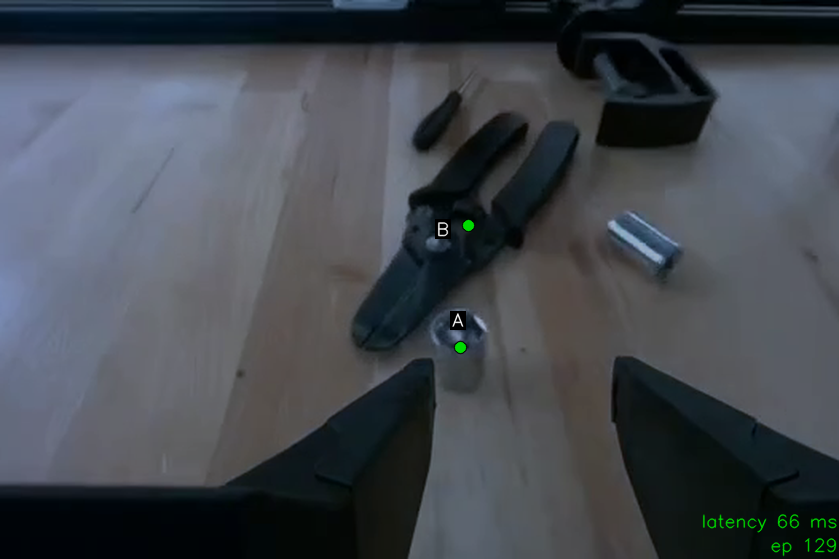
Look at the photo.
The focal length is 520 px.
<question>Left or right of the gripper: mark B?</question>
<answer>left</answer>
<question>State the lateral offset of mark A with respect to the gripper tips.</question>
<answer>left by 1.7 centimeters</answer>
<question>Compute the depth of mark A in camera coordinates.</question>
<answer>about 15.4 centimeters</answer>
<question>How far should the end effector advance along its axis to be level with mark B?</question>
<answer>about 10.7 centimeters</answer>
